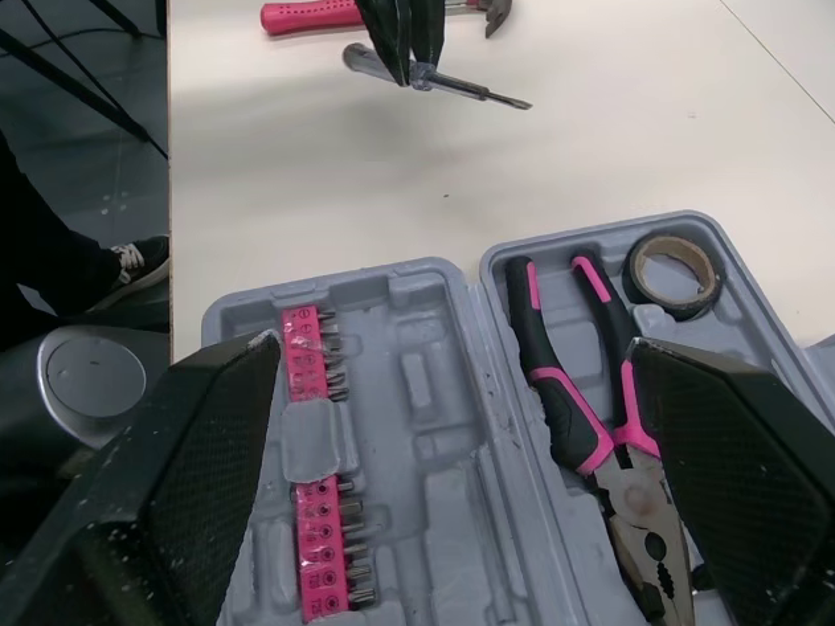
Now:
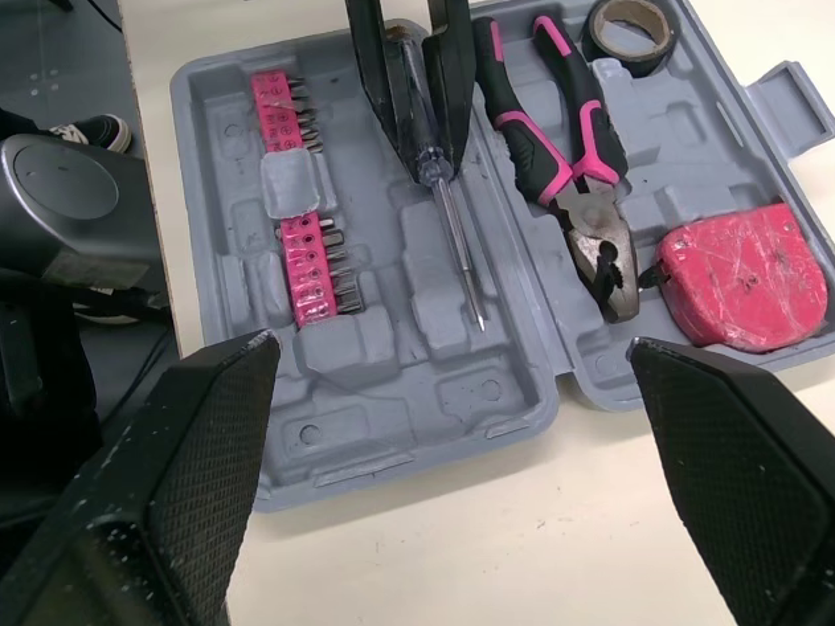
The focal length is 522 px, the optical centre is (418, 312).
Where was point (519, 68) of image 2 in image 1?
[557, 303]
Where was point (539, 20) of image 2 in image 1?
[577, 260]
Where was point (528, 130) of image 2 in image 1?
[565, 390]
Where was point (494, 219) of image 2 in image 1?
[526, 500]
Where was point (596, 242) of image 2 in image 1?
[641, 534]
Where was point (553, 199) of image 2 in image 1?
[592, 474]
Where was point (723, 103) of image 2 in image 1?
[776, 359]
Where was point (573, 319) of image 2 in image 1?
out of view
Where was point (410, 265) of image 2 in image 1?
[432, 551]
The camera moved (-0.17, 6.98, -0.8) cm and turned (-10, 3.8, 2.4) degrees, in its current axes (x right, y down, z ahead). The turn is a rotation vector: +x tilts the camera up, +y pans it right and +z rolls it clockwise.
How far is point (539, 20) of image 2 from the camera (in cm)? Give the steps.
Same point in image 1: (577, 260)
Lens distortion: small
Corrected for the turn = (577, 260) rotated by (10, -3.8, -2.4) degrees = (540, 161)
Shift in y = 161 - 20 = 141 px
Pixels from centre = 161 - 312 = -151 px
Depth = (focal length · move down - pixels from centre · move ahead) / shift = (522 · 6.98 - (-151) · (-0.8)) / 141 = (3643.56 - 120.8) / 141 = 3522.76 / 141 = 25.0 cm
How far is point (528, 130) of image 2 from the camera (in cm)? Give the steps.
Same point in image 1: (565, 390)
Lens distortion: small
Corrected for the turn = (565, 390) rotated by (10, -3.8, -2.4) degrees = (528, 292)
Shift in y = 292 - 130 = 162 px
Pixels from centre = 292 - 312 = -20 px
Depth = (focal length · move down - pixels from centre · move ahead) / shift = (522 · 6.98 - (-20) · (-0.8)) / 162 = (3643.56 - 16) / 162 = 3627.56 / 162 = 22.4 cm
